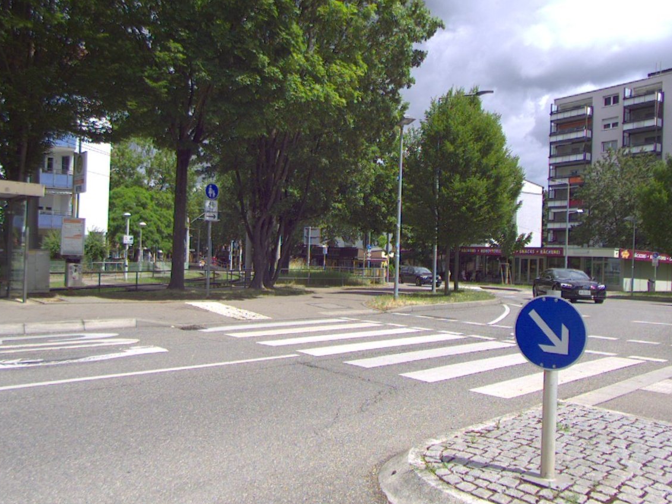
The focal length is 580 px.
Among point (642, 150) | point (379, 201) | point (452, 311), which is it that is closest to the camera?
point (452, 311)

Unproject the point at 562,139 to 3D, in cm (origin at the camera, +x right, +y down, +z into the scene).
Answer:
(2915, -1404, 7897)

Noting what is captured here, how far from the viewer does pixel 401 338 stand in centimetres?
1012

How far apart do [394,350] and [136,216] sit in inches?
1769

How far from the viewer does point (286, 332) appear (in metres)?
10.3

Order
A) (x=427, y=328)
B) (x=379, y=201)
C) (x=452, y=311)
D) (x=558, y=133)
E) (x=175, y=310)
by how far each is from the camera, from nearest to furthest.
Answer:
(x=427, y=328) < (x=175, y=310) < (x=452, y=311) < (x=379, y=201) < (x=558, y=133)

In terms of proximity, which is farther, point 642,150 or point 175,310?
point 642,150

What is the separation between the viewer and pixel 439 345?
9449mm

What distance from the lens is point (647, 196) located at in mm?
37847

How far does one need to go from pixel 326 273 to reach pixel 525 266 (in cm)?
3099

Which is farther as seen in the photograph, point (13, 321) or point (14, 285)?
point (14, 285)

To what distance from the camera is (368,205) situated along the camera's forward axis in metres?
32.4

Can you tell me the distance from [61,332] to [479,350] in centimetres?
666

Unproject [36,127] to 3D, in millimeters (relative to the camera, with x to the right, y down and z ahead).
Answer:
(-6922, -2747, 12869)

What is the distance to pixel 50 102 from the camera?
41.1 ft

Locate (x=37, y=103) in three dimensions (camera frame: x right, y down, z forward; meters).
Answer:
(-6.66, -3.18, 12.41)

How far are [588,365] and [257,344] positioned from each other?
4569 mm

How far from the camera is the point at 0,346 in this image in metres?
7.79

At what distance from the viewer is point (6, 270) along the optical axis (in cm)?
1281

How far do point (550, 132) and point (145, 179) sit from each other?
5296 cm

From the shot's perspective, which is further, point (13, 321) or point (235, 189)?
point (235, 189)

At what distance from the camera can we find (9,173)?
13.4 meters

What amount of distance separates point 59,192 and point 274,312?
33265mm
